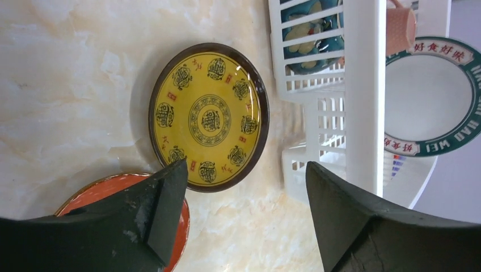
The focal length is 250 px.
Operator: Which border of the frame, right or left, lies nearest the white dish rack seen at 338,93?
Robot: right
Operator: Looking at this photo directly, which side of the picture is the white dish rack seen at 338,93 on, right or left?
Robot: right
